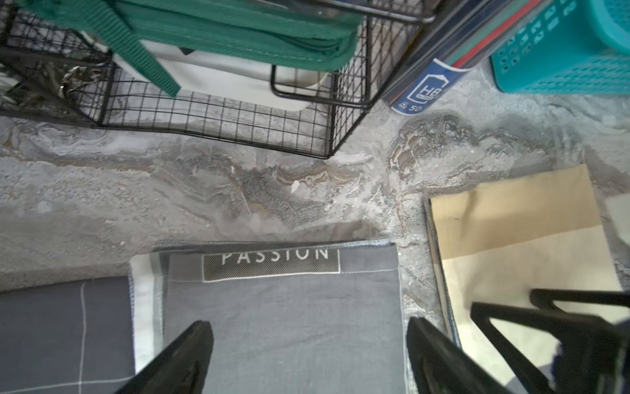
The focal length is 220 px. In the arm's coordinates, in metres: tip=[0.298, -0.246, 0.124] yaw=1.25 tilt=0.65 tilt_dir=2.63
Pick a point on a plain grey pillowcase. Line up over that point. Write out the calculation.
Plain grey pillowcase: at (283, 300)
Going straight down, the gripper lands at: (292, 279)
Offset right in the picture ≈ -0.009 m
Offset up in the picture ≈ -0.018 m
Picture right, in the arm's axes = (cos(yaw), sin(yaw)) = (cos(1.25), sin(1.25)) = (0.315, 0.949)
Picture up, in the arm's axes = (-sin(yaw), cos(yaw)) = (-0.949, 0.315)
Move = offset right * picture right + offset up * picture up = -0.009 * (0.315, 0.949) + (-0.018) * (-0.949, 0.315) = (0.014, -0.014) m
New position = tip + move = (0.298, -0.246) + (0.014, -0.014) = (0.312, -0.260) m
Distance to move = sqrt(0.014^2 + (-0.014)^2) = 0.01980 m
Lined up before moving (within 0.02 m)? 0.01980 < 0.02, so yes
